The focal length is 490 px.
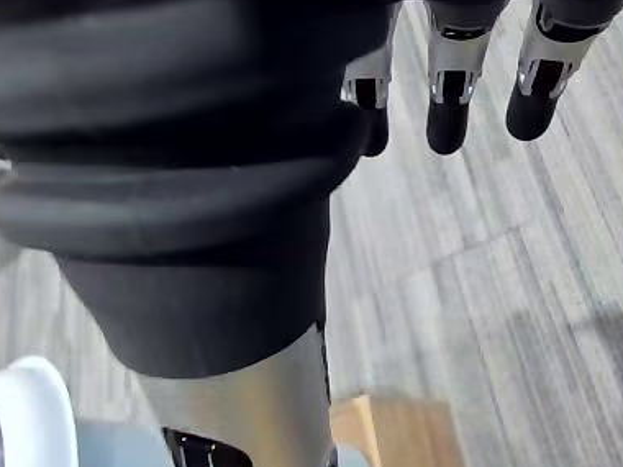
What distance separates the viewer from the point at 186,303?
6.1 centimetres

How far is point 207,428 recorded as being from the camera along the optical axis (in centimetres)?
6.9

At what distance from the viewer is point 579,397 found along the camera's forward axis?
537 mm

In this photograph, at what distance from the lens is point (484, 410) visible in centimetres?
60.0

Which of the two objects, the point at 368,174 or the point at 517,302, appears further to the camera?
the point at 368,174

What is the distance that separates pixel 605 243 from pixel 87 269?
63.2cm

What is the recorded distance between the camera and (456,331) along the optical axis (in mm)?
654

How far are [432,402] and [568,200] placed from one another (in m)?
0.321

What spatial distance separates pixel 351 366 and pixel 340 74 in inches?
28.75

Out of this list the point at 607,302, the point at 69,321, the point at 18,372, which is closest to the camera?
the point at 18,372

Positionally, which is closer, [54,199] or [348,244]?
[54,199]

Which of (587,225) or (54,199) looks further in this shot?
(587,225)

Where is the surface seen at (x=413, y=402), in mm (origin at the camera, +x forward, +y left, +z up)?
(666, -142, -234)

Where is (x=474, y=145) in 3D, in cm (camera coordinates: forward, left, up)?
(71.3, -24.0, 13.1)

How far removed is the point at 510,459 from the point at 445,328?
0.602ft

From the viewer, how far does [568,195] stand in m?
0.608

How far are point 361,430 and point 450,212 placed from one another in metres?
0.340

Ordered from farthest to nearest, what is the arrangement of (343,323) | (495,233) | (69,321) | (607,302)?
(69,321)
(343,323)
(495,233)
(607,302)

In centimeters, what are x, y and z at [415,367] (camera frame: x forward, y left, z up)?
(68.0, -14.7, -19.0)

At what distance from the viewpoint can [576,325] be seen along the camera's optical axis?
560 mm

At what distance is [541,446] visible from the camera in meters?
0.547

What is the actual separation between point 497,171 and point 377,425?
0.382 meters

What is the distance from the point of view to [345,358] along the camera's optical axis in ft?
2.512
